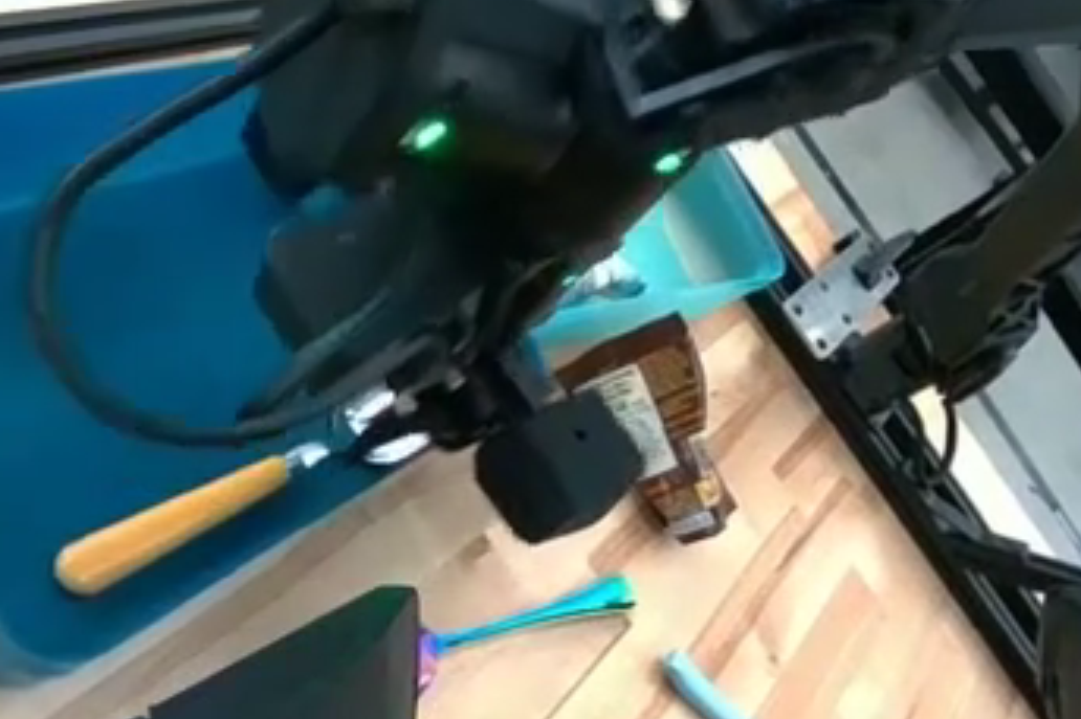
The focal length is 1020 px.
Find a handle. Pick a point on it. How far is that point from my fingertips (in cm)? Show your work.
Where the fingertips would meet: pixel (741, 627), depth ≈ 11.0 cm
Handle: pixel (124, 547), depth ≈ 36.5 cm
Forward = object depth − fingertip depth = 36.5 − 11.0 = 25.5 cm
Right of the fingertips ≈ -19.8 cm
Down from the fingertips ≈ 1.6 cm
Straight-line distance = √(forward² + right² + down²) = √(25.5² + (-19.8)² + 1.6²) = 32.3 cm
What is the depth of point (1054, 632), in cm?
10.6
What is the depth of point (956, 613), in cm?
75.5
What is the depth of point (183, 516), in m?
0.384
